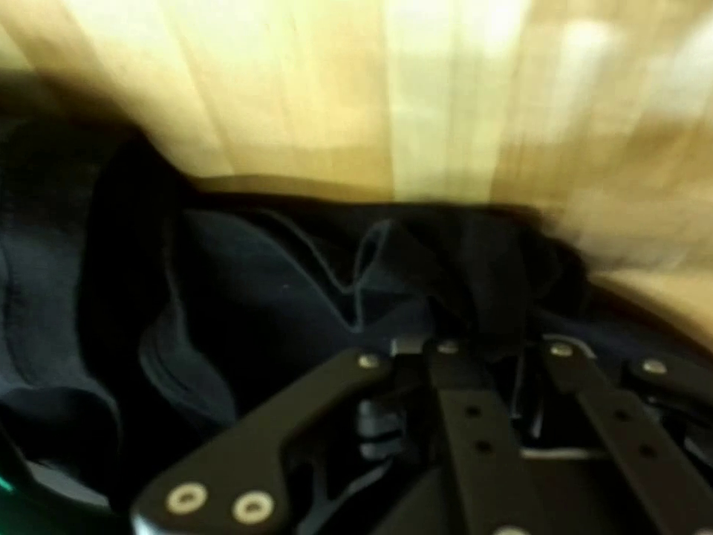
Looking at this photo, what's the depth of the spot at pixel (180, 75)?

14.5 centimeters

Find the distance between the spot at pixel (377, 463) and the camera.

12.0 centimeters

What distance is the spot at pixel (352, 484) from the camera at?

11.4 centimeters

